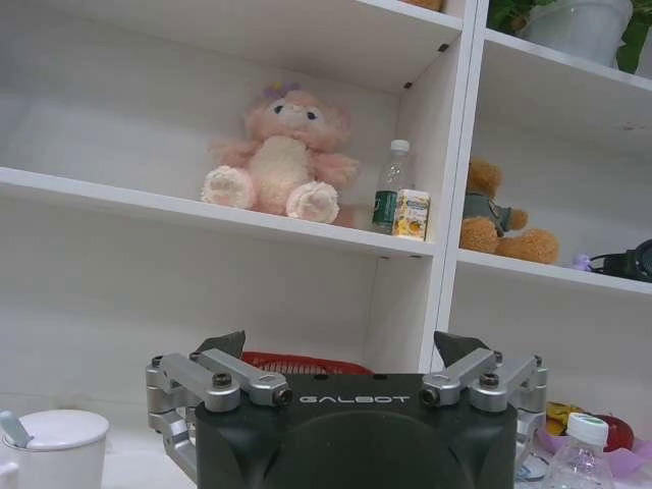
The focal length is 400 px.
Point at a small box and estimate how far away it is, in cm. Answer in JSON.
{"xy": [413, 203], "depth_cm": 60.6}
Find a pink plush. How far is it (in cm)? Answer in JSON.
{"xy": [286, 172], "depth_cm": 63.5}
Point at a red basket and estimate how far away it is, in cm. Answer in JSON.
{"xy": [283, 364], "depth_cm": 74.9}
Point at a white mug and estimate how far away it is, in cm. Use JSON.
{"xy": [64, 455], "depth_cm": 34.7}
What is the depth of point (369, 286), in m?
0.805
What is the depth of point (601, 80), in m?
0.665
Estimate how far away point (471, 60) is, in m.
0.600
